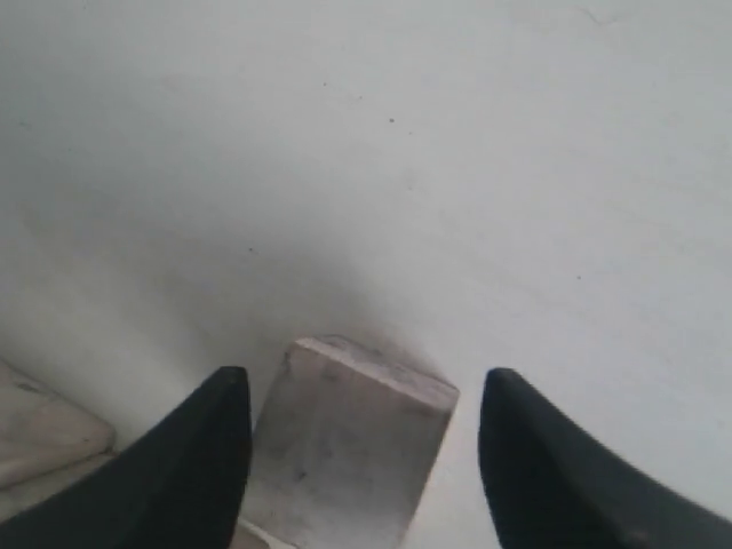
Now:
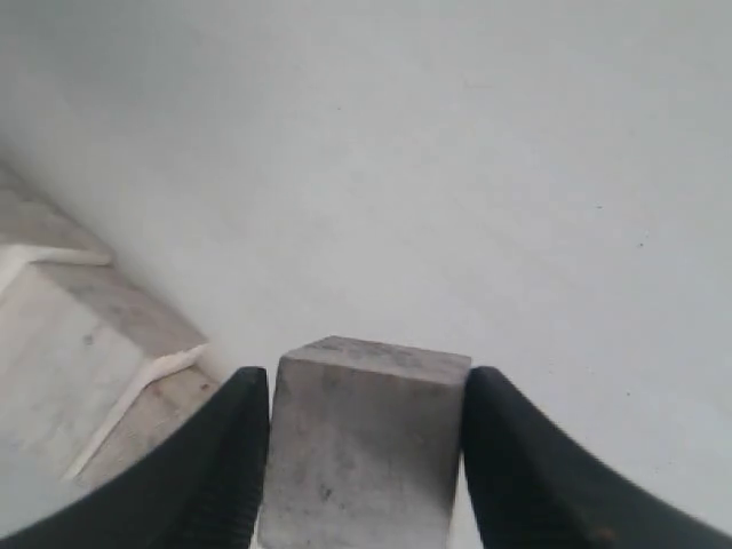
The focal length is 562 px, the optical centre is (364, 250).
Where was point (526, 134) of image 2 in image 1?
[703, 52]
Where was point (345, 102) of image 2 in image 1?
[383, 93]
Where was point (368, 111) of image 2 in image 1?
[422, 96]
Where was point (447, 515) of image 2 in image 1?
moved
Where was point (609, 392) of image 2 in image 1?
out of view
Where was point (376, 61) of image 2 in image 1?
[415, 16]
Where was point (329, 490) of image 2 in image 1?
moved
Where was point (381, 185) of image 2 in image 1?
[474, 206]
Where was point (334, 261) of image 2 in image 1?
[430, 349]
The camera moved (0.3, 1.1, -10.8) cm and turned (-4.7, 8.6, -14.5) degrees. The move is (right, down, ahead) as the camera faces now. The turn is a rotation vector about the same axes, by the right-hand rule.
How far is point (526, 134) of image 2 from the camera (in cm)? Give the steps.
Same point in image 1: (703, 52)
Lens distortion: small
Without the rotation = (703, 52) rotated by (4.7, -8.6, 14.5) degrees = (645, 95)
Parallax in x = 645 - 526 = 119 px
Pixels from centre = 645 - 364 = 281 px
Depth = (focal length * move right - pixels from centre * move ahead) / parallax = (562 * 0.3 - 281 * (-10.8)) / 119 = (168.6 - (-3034.8)) / 119 = 3203.4 / 119 = 26.9 cm
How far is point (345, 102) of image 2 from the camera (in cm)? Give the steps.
Same point in image 1: (383, 93)
Lens distortion: small
Without the rotation = (383, 93) rotated by (4.7, -8.6, 14.5) degrees = (344, 42)
Parallax in y = 42 - 102 = -60 px
Pixels from centre = 42 - 250 = -208 px
Depth = (focal length * move down - pixels from centre * move ahead) / parallax = (562 * 1.1 - (-208) * (-10.8)) / (-60) = (618.2 - 2246.4) / (-60) = -1628.2 / (-60) = 27.1 cm
